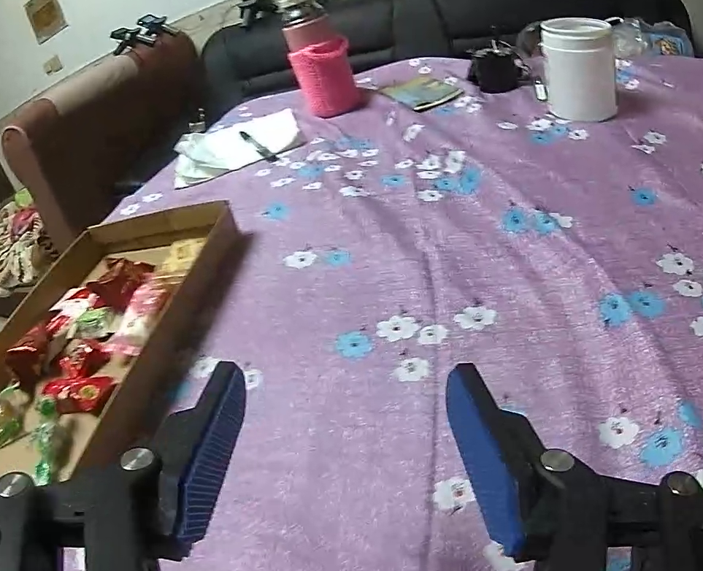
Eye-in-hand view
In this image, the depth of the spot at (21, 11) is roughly 1.739m.
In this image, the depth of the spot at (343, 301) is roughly 0.317m.
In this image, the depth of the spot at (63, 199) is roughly 1.245m.
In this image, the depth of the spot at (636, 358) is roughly 0.212m.
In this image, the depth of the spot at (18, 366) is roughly 0.306m.
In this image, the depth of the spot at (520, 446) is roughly 0.081m.
